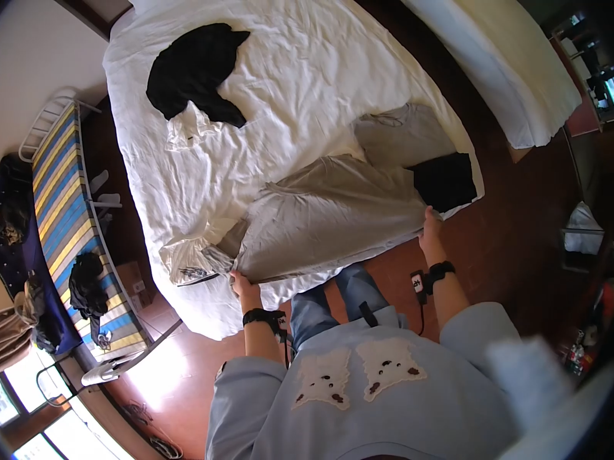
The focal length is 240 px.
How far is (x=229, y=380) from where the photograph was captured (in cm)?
28.6

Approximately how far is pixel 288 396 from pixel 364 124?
27.50 inches

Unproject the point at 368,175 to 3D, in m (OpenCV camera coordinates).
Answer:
(0.164, -0.143, 0.598)

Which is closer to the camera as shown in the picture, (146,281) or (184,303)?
(184,303)

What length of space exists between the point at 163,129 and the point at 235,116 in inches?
11.10

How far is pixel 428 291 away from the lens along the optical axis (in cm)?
44.0

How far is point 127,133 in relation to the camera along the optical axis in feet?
2.211

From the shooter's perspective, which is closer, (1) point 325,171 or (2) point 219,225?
(1) point 325,171

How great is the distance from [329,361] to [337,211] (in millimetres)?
352

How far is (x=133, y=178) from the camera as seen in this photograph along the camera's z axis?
2.250 feet

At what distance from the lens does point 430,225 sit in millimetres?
480

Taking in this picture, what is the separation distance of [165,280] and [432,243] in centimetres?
80.5

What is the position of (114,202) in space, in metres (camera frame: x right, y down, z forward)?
(-1.295, -0.180, 1.194)

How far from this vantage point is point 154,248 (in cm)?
69.3

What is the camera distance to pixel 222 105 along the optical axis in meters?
0.673

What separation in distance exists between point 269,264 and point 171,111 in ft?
2.121

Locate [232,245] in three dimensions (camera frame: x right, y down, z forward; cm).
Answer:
(-20.4, 4.3, 63.1)

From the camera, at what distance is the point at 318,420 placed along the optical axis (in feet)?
0.606

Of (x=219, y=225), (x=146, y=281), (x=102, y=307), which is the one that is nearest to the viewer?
(x=219, y=225)

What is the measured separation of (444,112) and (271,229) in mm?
720

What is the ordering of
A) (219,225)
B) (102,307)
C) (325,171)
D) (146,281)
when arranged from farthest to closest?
(146,281) → (102,307) → (219,225) → (325,171)

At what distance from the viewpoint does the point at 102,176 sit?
1193 millimetres

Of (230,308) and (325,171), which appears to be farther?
(230,308)
